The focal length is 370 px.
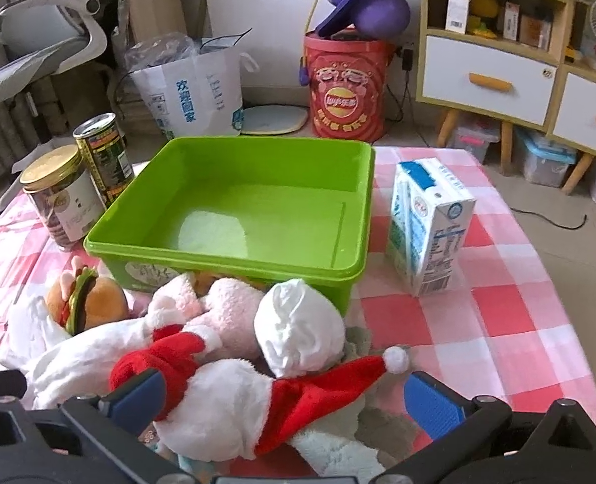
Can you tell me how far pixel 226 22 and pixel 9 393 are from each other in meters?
1.432

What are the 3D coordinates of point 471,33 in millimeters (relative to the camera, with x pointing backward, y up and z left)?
(-794, 566, -458)

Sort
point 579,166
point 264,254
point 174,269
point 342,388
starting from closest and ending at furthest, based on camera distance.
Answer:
1. point 342,388
2. point 174,269
3. point 264,254
4. point 579,166

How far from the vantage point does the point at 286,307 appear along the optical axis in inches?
7.95

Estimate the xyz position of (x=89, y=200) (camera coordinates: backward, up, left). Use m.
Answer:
(-0.392, 0.055, 0.246)

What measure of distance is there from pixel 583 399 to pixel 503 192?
859 millimetres

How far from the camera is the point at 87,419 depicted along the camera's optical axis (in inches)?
2.67

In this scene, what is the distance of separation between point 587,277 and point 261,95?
1259mm

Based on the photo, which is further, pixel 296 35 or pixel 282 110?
pixel 282 110

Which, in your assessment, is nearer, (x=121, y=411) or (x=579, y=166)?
(x=121, y=411)

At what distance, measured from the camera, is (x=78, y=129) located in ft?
1.203

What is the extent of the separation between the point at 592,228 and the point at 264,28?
1272mm

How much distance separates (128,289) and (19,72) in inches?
36.02

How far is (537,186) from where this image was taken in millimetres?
983

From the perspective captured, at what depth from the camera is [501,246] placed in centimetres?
36.5

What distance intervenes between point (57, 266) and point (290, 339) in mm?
342

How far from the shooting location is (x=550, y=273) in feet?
2.436

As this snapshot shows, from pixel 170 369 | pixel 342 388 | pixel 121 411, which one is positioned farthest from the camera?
pixel 342 388

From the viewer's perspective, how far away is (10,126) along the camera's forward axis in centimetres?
120.7

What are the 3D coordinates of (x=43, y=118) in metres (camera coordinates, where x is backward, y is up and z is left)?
(-1.062, 0.481, 0.902)

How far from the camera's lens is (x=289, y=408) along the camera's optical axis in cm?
18.8

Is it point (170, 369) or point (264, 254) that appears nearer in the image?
point (170, 369)

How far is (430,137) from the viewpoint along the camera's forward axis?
1.129m
